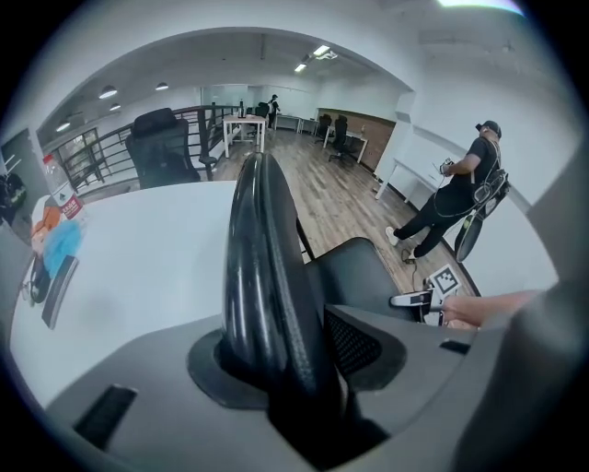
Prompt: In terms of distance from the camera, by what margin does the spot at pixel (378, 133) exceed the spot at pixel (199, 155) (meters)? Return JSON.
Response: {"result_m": 0.92}

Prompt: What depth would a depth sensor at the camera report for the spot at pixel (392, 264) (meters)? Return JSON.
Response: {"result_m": 1.29}

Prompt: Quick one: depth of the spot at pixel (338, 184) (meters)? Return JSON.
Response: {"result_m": 2.31}

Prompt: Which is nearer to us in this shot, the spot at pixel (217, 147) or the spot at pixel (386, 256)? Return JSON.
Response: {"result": "spot at pixel (386, 256)"}

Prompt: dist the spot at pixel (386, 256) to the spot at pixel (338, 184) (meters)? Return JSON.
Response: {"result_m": 1.51}

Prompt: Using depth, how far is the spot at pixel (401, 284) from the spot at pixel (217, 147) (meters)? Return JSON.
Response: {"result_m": 4.09}

